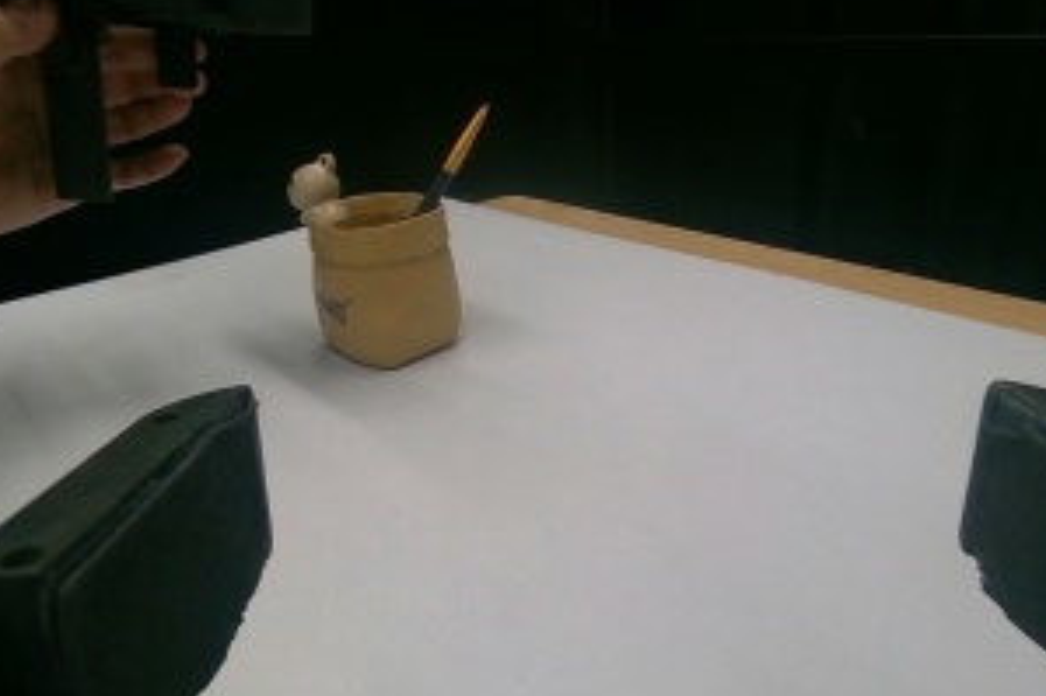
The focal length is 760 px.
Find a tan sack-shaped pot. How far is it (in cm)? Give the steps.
Location: (386, 295)
Endpoints: (317, 288), (453, 271)
Size in the image = √((453 − 317)² + (288 − 271)²) = 137 px
Real size ≈ 7.1 cm
Depth = focal length × real size ÷ size in the image = 760 × 7.1 ÷ 137 = 39.4 cm
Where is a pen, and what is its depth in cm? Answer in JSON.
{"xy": [432, 197], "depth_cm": 41.0}
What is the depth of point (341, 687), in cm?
21.7
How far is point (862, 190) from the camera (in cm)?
163.2
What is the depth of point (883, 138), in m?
1.624
